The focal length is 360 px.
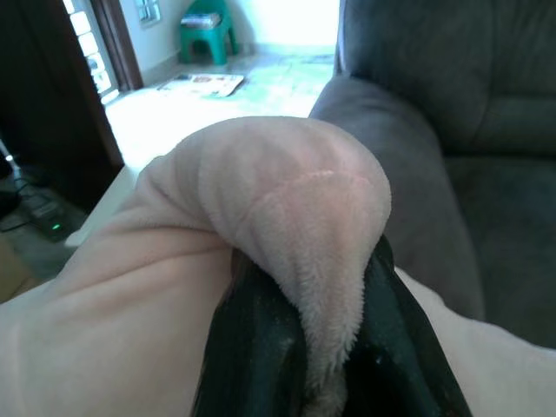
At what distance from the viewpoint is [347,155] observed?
70 mm

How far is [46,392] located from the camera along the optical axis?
0.310 feet

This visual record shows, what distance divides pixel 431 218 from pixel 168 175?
388mm

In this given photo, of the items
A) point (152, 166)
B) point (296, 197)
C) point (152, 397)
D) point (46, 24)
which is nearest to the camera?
point (296, 197)

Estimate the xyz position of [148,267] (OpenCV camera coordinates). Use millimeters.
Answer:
(-40, 19, 109)

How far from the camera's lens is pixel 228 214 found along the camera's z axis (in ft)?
0.226

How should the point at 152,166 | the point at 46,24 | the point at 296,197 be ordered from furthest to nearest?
the point at 46,24 → the point at 152,166 → the point at 296,197

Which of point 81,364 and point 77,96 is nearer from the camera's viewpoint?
point 81,364

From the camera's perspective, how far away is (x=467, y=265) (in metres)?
0.417

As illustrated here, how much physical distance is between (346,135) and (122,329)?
0.083 metres

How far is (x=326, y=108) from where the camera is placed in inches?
26.46

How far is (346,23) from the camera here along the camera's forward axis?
0.761 m

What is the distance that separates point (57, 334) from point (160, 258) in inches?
1.38

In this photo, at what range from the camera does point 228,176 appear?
7.0 centimetres

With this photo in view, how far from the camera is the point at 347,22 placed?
0.757 m

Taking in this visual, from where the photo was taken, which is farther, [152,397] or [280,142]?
[152,397]

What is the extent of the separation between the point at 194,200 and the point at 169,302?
3.4 cm

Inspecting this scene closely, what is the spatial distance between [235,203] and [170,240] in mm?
51

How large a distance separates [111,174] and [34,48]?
0.351 meters

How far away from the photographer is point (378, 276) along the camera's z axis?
0.063m

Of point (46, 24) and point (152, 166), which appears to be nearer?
point (152, 166)

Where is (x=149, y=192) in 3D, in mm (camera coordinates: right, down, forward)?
(-41, -4, 111)

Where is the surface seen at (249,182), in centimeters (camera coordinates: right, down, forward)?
(-0.5, -0.4, 6.6)
